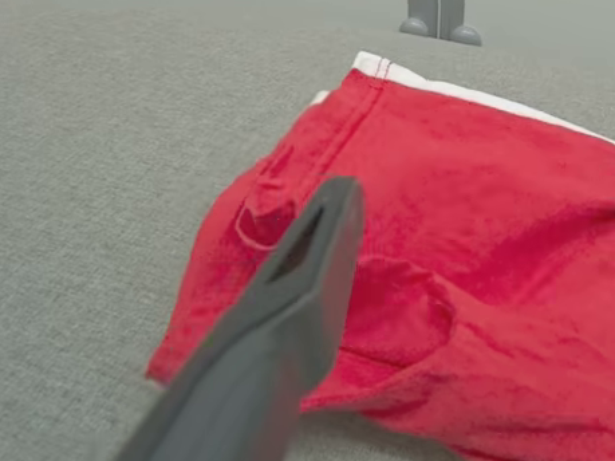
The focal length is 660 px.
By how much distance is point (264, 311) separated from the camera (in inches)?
3.30

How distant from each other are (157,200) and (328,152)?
10.1cm

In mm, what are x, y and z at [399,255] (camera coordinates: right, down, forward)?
(33, 9, 241)

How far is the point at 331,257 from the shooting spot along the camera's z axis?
93 millimetres

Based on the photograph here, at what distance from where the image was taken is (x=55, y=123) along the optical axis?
1.268ft

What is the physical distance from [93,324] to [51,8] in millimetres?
344

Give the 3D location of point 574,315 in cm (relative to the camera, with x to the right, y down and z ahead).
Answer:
(9.1, 3.0, 22.0)

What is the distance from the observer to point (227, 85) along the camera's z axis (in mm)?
407

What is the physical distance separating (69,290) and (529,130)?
0.196 m

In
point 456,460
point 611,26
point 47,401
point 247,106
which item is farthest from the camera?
point 611,26

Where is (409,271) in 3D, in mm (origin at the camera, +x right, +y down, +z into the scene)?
(34, 14, 222)

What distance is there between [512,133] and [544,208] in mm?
43

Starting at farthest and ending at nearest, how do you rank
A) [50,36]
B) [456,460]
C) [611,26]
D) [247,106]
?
1. [611,26]
2. [50,36]
3. [247,106]
4. [456,460]

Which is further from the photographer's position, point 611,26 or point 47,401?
point 611,26

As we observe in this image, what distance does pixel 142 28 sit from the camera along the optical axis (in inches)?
19.18

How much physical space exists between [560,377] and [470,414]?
1.18 inches

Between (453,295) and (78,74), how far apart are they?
11.98 inches

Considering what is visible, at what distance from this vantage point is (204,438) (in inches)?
2.76

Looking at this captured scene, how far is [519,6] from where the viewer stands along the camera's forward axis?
2.412 ft

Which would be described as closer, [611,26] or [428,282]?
[428,282]

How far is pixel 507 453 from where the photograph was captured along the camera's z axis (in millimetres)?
199

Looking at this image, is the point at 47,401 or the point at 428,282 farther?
the point at 47,401

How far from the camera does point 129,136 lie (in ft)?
1.216
